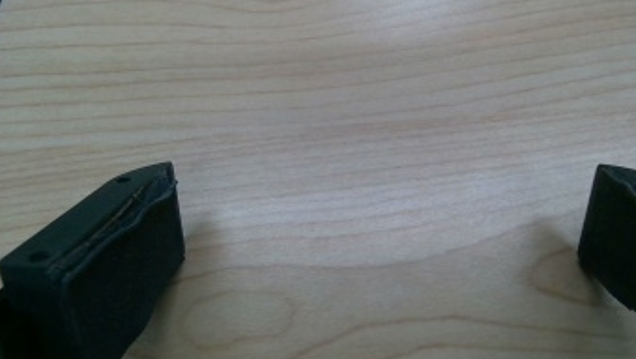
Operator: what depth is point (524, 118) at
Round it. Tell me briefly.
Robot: Approximately 4 in.
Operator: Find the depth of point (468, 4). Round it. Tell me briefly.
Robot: The depth is 5 in.
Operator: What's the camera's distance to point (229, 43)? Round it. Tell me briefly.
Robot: Roughly 5 in from the viewpoint.
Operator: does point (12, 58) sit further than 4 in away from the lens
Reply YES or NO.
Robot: YES
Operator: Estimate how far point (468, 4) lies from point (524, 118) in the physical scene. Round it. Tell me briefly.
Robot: I'd say 2 in.
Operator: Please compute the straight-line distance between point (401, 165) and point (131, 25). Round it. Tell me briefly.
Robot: Estimated: 4 in.
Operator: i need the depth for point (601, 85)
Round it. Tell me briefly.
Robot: It's roughly 5 in from the lens.
